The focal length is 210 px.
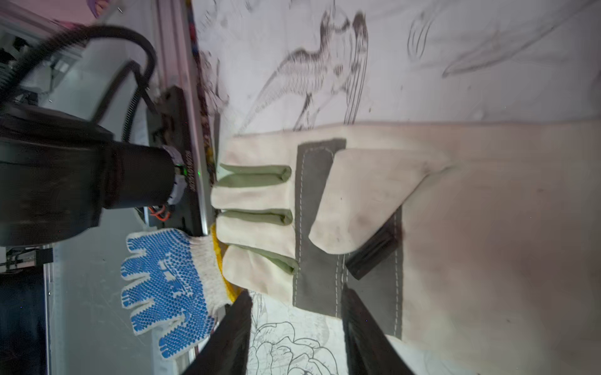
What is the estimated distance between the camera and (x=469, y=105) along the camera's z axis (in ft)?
0.40

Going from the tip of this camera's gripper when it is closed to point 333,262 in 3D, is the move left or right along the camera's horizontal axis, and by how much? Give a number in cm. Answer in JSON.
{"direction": "right", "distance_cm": 2.9}

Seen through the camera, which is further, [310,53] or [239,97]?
[239,97]

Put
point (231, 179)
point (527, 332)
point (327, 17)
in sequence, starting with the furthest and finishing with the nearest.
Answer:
1. point (231, 179)
2. point (327, 17)
3. point (527, 332)

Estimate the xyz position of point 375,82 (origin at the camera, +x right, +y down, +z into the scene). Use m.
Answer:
(0.057, -0.066, 0.149)

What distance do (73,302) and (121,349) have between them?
187 mm

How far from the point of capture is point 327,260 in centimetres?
15.5

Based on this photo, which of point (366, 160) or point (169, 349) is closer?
point (366, 160)

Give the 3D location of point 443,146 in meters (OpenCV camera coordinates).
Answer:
(0.088, -0.020, 0.125)

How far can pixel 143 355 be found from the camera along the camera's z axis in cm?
28.2

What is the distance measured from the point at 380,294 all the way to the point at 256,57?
213 millimetres

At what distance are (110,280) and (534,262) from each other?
0.47 meters

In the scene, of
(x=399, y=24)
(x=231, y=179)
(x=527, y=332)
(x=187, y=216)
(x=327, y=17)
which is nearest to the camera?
(x=527, y=332)

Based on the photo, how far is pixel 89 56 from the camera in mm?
391

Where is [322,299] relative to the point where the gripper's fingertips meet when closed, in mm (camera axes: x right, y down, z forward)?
(22, 31, 62)

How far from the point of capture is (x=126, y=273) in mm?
291

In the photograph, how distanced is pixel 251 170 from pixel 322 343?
0.476 feet

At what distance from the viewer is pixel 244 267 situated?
0.628 feet

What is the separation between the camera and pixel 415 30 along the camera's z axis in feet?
0.45

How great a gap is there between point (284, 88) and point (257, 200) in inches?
3.73

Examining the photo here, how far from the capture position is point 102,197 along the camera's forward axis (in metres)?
0.17

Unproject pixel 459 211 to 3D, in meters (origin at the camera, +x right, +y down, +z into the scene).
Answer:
(0.094, 0.016, 0.120)

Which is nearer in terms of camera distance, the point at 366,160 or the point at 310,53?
the point at 366,160

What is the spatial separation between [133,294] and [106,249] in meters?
0.11

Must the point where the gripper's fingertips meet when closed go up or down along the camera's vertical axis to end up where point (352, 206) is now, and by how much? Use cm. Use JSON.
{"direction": "up", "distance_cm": 3.5}

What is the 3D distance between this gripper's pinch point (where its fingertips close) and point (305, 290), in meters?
0.07

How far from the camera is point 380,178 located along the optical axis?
0.14 m
